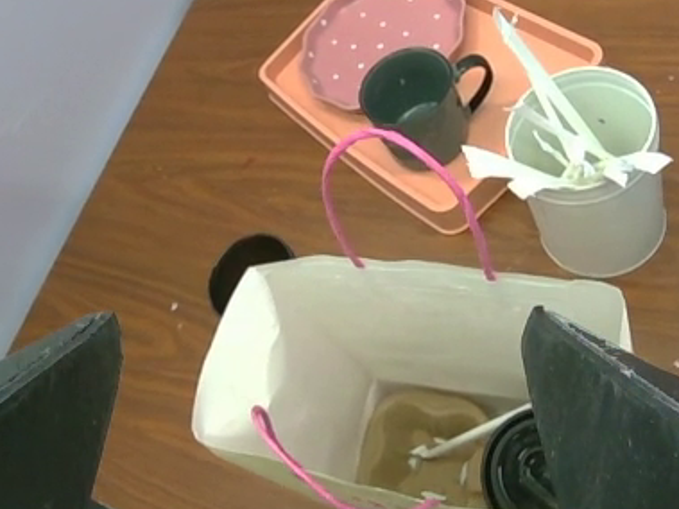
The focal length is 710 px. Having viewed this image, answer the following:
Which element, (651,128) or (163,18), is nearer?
(651,128)

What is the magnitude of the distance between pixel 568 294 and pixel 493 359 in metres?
0.134

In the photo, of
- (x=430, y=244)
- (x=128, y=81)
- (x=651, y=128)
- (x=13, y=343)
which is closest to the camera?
(x=651, y=128)

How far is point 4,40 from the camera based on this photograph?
2.714ft

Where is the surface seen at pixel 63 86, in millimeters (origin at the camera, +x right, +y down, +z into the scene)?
(-360, -218, 906)

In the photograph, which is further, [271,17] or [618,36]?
[271,17]

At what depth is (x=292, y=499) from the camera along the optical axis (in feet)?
2.085

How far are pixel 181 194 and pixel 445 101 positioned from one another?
37.4cm

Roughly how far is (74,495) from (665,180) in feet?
2.004

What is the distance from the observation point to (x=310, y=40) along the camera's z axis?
2.721 feet

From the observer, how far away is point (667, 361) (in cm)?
55.9

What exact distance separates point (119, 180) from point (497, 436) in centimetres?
63.6

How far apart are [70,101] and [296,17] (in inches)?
12.54

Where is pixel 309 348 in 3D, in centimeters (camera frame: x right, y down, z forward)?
(-2.1, 6.3, 47.5)

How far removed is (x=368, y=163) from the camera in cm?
71.7

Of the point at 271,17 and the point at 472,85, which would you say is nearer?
the point at 472,85

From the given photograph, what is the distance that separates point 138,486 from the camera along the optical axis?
27.83 inches

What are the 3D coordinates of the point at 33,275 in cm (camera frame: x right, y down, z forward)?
(-40.2, 2.7, 91.5)

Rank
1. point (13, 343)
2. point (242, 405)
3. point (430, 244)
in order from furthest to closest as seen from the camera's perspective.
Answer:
point (13, 343), point (430, 244), point (242, 405)

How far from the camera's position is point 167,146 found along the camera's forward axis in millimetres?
911

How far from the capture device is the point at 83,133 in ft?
3.101

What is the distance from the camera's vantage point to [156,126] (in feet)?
3.073

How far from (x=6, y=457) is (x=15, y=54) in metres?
0.866
